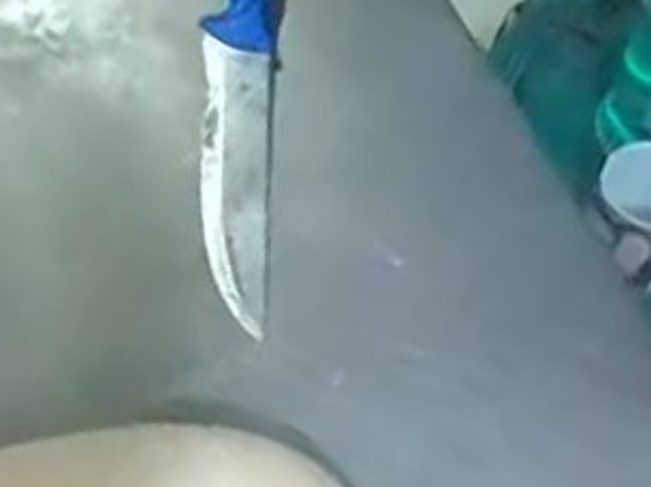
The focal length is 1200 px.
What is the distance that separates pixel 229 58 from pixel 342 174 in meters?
0.101

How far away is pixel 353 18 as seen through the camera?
2.389 ft

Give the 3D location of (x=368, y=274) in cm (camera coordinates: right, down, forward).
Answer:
(2.3, 1.7, 65.4)

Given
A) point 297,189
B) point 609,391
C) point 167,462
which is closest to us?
point 167,462

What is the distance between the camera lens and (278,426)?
2.051ft

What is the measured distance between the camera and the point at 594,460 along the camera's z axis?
0.598 m

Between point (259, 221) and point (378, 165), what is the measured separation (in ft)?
0.248

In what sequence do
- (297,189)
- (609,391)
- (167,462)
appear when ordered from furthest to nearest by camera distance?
(297,189)
(609,391)
(167,462)

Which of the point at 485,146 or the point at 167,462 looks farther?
the point at 485,146

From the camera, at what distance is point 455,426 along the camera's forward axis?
61.5cm

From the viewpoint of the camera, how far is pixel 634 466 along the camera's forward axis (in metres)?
0.594

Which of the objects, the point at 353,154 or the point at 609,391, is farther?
the point at 353,154

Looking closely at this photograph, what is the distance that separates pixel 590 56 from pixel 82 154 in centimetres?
51.4

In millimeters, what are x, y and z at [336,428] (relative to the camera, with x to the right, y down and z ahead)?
(5, 95, 623)

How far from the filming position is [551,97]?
105.0 cm

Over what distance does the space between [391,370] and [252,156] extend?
148mm

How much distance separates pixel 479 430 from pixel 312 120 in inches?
8.02

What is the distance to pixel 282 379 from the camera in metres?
0.635

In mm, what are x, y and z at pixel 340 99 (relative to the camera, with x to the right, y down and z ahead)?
(9, -84, 703)

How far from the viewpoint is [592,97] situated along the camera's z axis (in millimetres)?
1030

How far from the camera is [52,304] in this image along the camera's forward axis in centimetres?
65.9

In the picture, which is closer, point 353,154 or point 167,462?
point 167,462

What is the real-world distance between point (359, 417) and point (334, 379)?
0.025 metres
